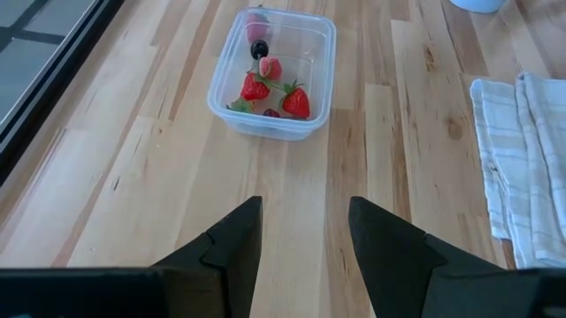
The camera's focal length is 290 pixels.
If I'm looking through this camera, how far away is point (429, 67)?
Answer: 0.386 m.
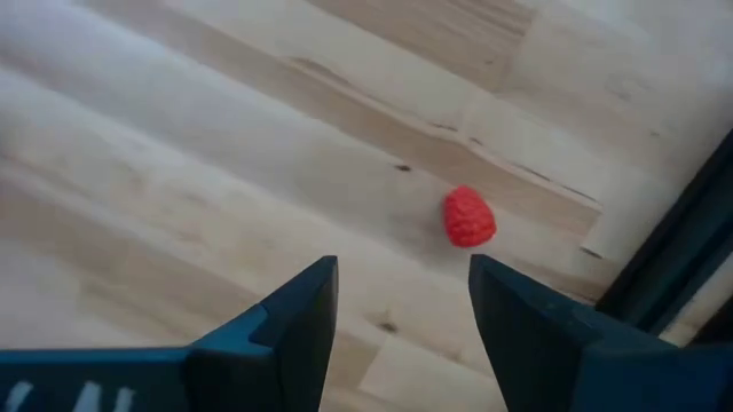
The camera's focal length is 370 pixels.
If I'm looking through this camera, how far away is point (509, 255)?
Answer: 0.190 m.
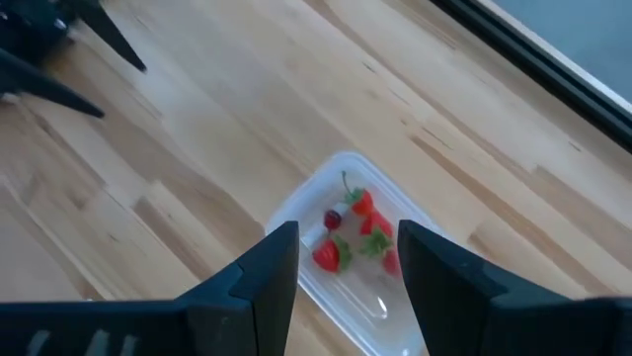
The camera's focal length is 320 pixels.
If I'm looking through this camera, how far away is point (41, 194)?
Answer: 0.366 m.
